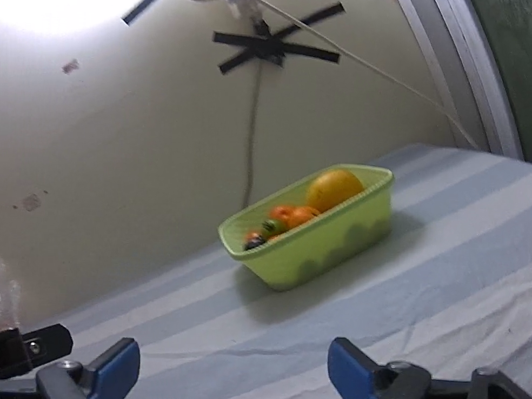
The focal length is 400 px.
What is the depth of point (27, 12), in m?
0.577
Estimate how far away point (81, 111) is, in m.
0.642
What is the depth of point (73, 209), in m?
0.700
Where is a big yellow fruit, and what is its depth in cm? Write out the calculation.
Location: (333, 186)
Endpoints: (306, 201), (354, 175)
Span in the image = sqrt((354 - 306)^2 + (201 - 175)^2) = 55 px
Physical span: about 5.9 cm
Depth = focal length * physical span / span in the image = 400 * 5.9 / 55 = 42.9 cm
